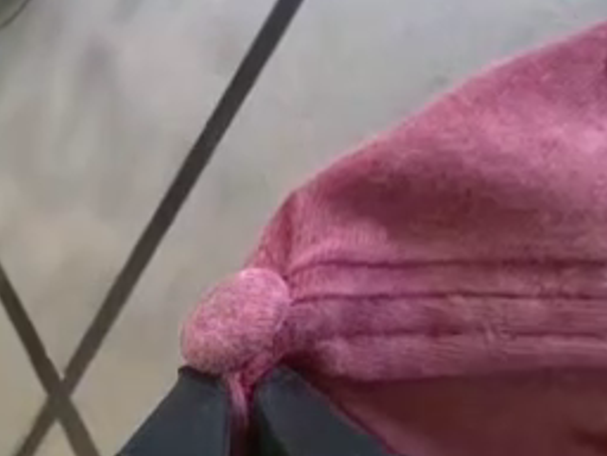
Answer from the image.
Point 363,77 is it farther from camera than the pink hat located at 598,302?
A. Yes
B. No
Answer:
A
